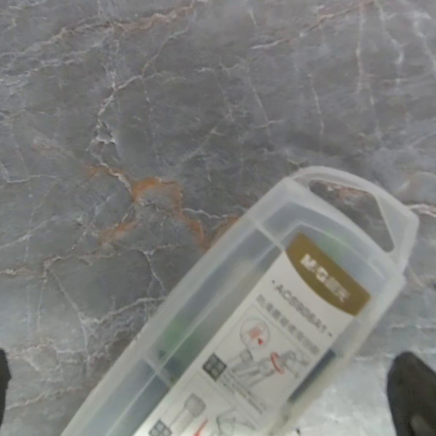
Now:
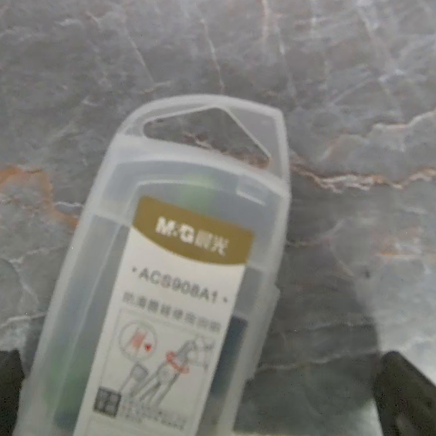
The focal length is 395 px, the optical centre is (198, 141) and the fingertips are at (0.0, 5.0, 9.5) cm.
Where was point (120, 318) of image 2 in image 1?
[248, 311]
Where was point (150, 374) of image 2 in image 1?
[254, 361]
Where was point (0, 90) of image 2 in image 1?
[147, 118]
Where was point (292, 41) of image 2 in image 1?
[380, 96]
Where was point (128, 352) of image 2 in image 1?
[244, 338]
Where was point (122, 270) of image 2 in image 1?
[264, 279]
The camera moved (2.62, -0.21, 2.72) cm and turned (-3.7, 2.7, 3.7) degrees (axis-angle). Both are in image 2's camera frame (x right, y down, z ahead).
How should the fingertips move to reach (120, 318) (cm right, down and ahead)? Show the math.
Same point in image 1: (248, 311)
Lens distortion: small
Without the rotation = (248, 311) rotated by (3.7, -2.7, -3.7) degrees = (238, 278)
Parallax in x = 238 − 120 = 118 px
Pixels from centre = 238 − 198 = 40 px
Depth = (focal length × move right − pixels from centre × move ahead) / parallax = (395 × 2.62 − 40 × 2.72) / 118 = (1034.9 − 108.8) / 118 = 926.1 / 118 = 7.8 cm
Right of the camera ≈ -1.5 cm
Down from the camera ≈ 3.3 cm
Offset = (right, down, depth) − fingertips = (-1.5, 3.3, 7.8) − (0.0, 5.0, 9.5) = (-1.5, -1.7, -1.7) cm
Between the fingers? no
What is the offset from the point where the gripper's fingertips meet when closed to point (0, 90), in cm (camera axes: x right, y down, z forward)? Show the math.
Same point in image 1: (147, 118)
Lens distortion: small
Without the rotation = (147, 118) rotated by (3.7, -2.7, -3.7) degrees = (125, 96)
Parallax in x = 125 − 0 = 125 px
Pixels from centre = 125 − 198 = -73 px
Depth = (focal length × move right − pixels from centre × move ahead) / parallax = (395 × 2.62 − (-73) × 2.72) / 125 = (1034.9 − (-198.56)) / 125 = 1233.46 / 125 = 9.9 cm
Right of the camera = (x − centre x) × depth / focal length = (0 − 198) × 9.9 / 395 = -5.0 cm
Down from the camera = (y − centre y) × depth / focal length = (90 − 141) × 9.9 / 395 = -1.3 cm
Offset = (right, down, depth) − fingertips = (-5.0, -1.3, 9.9) − (0.0, 5.0, 9.5) = (-5.0, -6.3, 0.4) cm
Between the fingers? no
